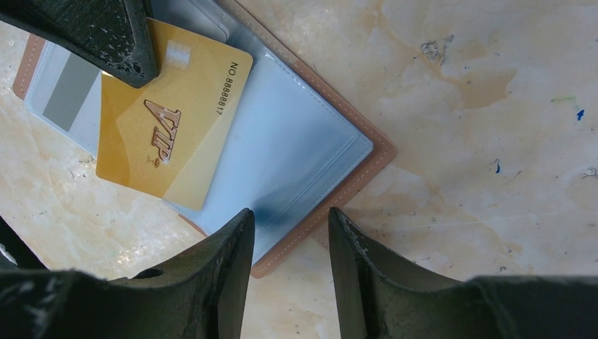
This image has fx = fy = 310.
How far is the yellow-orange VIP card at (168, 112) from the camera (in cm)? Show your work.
Physical size ≈ 5.4 cm
Edge pixels: (101, 89), (227, 133)
Size in pixels = √((227 - 101)² + (133 - 89)²) = 133 px
Depth = focal length × physical size / size in pixels = 310 × 5.4 / 133 = 12.6 cm
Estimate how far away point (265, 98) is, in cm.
12.7
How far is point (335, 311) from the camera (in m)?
0.176
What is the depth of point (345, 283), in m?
0.096
